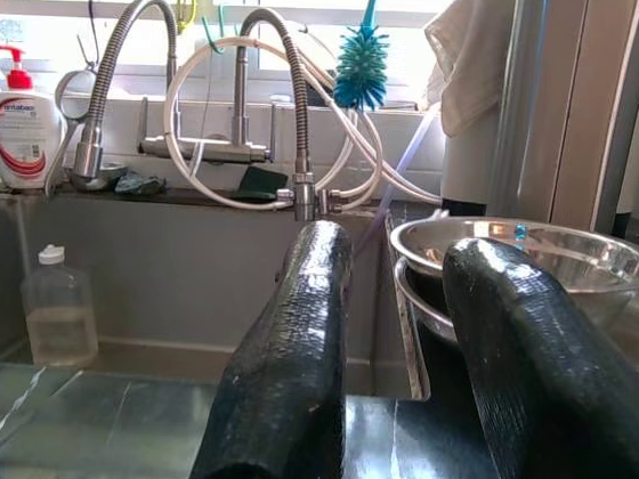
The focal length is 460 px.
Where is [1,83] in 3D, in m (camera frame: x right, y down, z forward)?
(-0.459, -0.225, 0.676)

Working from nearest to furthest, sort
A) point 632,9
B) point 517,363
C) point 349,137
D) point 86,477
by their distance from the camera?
1. point 517,363
2. point 86,477
3. point 632,9
4. point 349,137

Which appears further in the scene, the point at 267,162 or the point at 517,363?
the point at 267,162

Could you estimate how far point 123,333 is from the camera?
2.324ft

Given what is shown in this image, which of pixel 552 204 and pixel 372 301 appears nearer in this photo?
pixel 552 204

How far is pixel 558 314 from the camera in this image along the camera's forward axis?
0.211ft

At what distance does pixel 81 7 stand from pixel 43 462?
0.700 meters

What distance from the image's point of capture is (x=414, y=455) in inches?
6.60

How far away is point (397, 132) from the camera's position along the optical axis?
2.058 feet

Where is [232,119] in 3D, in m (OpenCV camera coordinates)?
(-0.117, -0.163, 0.625)

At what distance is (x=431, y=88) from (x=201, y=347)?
501mm

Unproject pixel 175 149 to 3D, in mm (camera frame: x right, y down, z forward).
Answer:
(-191, -120, 618)

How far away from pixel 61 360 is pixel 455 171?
1.924 feet

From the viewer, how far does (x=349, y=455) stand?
0.548 ft

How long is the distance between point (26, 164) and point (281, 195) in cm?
40.3

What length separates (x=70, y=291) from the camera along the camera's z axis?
0.635 metres

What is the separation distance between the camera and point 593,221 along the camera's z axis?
39.2 centimetres

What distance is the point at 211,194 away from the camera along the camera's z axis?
60.9 centimetres

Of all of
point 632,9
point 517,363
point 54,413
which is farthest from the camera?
point 632,9

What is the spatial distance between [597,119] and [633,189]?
18.2 cm

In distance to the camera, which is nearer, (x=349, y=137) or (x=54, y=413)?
(x=54, y=413)

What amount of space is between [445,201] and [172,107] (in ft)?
1.250

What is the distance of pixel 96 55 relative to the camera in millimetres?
686
